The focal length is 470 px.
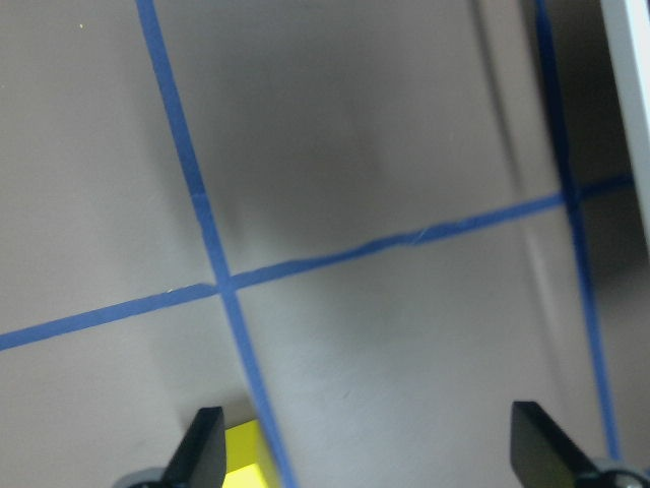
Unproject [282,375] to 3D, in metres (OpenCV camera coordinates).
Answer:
(-0.031, 0.089, 0.324)

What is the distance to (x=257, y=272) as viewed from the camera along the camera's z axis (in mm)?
310

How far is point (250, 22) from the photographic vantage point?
0.29m

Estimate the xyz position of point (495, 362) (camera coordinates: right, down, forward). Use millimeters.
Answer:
(121, 84, 340)

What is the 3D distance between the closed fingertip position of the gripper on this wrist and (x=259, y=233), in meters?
0.17

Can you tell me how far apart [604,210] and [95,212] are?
0.34 metres

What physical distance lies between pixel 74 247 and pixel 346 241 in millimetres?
172

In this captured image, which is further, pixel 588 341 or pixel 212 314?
pixel 588 341

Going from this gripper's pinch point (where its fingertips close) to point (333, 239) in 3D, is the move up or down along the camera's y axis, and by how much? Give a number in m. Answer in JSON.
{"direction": "up", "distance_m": 0.062}

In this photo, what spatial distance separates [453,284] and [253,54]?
0.656ft

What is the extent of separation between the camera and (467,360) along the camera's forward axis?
33.8 centimetres

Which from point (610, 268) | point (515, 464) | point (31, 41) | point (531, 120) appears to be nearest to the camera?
point (515, 464)

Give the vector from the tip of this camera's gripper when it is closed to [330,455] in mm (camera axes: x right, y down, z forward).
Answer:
(-10, 93, 178)

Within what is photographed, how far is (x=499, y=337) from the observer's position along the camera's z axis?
338 mm

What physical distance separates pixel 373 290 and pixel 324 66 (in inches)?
5.87

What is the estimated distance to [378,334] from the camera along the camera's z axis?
1.075 feet

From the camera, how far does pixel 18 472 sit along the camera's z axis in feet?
1.02

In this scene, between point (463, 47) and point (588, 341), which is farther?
point (588, 341)

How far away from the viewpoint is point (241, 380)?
320 mm

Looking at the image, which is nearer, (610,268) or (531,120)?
(531,120)

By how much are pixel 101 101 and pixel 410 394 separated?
0.919 ft

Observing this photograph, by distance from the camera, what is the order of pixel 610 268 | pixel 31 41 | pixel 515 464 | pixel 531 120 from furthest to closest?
pixel 610 268, pixel 531 120, pixel 31 41, pixel 515 464

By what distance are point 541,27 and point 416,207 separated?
0.14 meters

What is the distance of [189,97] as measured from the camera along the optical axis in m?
0.29

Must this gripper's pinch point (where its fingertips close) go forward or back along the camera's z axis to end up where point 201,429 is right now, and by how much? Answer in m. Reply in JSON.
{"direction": "back", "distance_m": 0.030}

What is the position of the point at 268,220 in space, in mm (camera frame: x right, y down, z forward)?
(-38, -17, 306)

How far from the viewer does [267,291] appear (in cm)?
31.3
